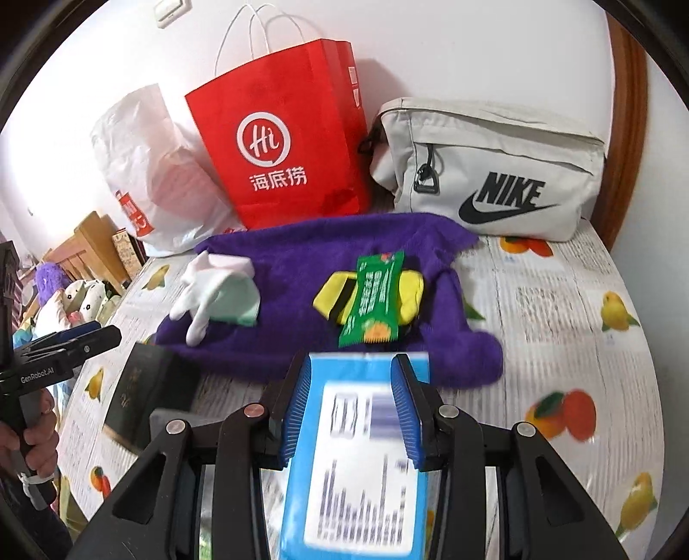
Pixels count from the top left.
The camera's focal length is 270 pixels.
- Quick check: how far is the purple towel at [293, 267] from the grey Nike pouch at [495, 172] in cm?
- ~28.8 cm.
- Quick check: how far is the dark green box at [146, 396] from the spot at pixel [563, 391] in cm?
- ~39.8 cm.
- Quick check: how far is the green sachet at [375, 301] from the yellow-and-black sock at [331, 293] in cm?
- ~5.4 cm.
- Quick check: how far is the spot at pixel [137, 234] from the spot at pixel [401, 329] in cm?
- ~51.1 cm.
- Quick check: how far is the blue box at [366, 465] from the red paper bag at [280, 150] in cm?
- ~36.4 cm.
